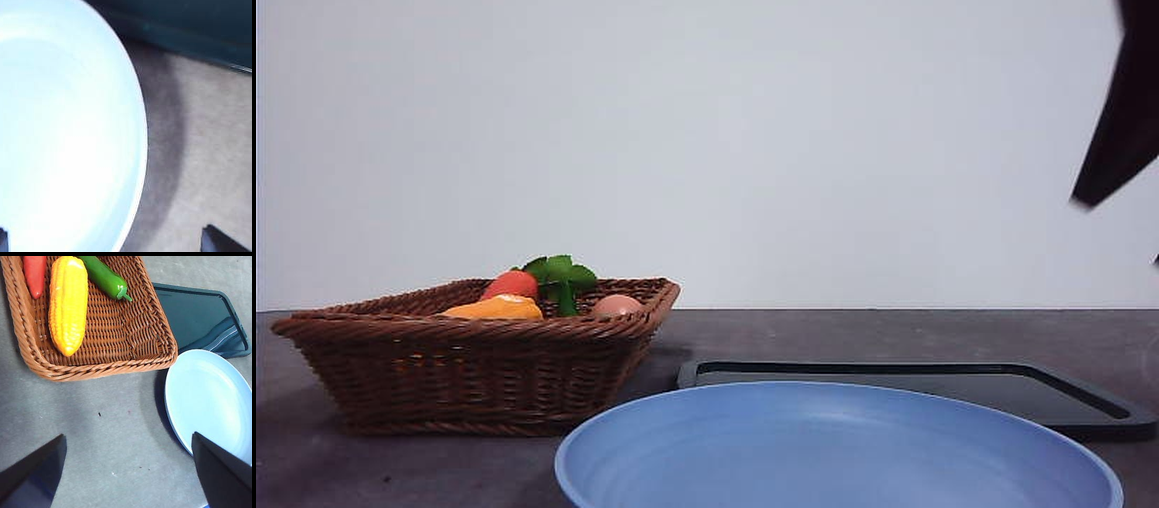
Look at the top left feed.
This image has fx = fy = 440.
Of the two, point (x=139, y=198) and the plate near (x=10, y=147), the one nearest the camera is point (x=139, y=198).
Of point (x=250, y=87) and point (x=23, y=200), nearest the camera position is point (x=250, y=87).
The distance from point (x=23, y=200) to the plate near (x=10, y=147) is 1.4 in.
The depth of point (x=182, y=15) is 9.3 in.
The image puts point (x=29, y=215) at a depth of 10.1 in.
